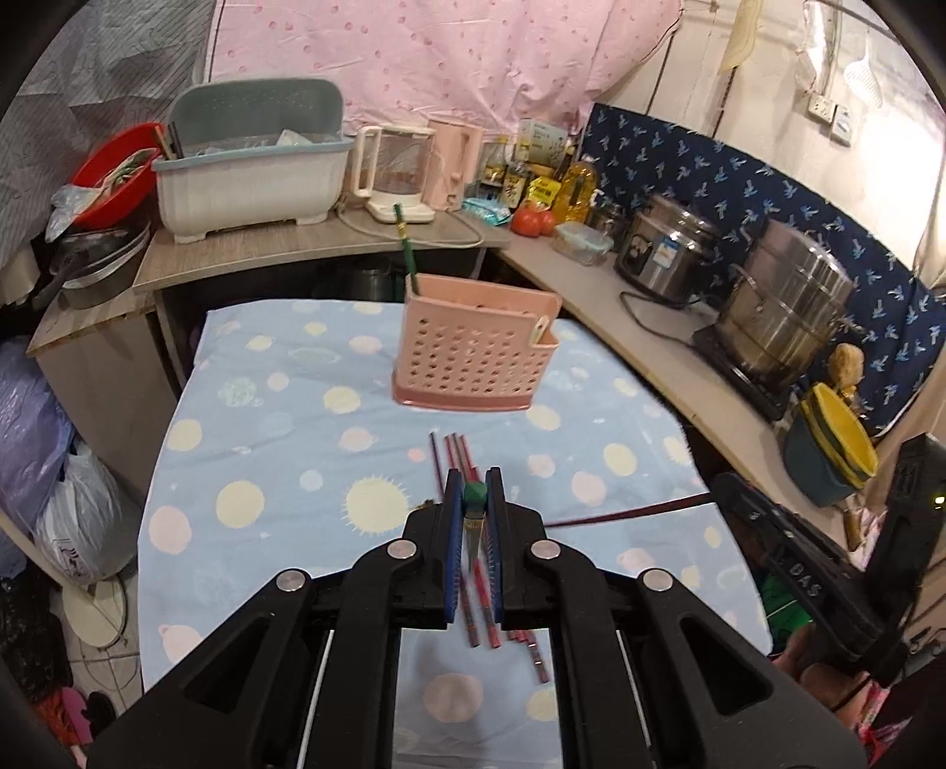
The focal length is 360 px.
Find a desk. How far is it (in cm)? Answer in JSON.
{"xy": [249, 450], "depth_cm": 32.9}
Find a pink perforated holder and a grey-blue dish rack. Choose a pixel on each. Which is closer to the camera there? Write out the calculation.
Pink perforated holder: at (476, 355), depth ≈ 40.8 cm
Grey-blue dish rack: at (255, 160), depth ≈ 46.4 cm
Depths: 40.8 < 46.4
Answer: pink perforated holder
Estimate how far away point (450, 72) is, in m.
0.743
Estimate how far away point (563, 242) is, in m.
0.902
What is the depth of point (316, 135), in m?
0.637
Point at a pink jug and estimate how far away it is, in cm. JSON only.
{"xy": [456, 160], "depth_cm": 78.6}
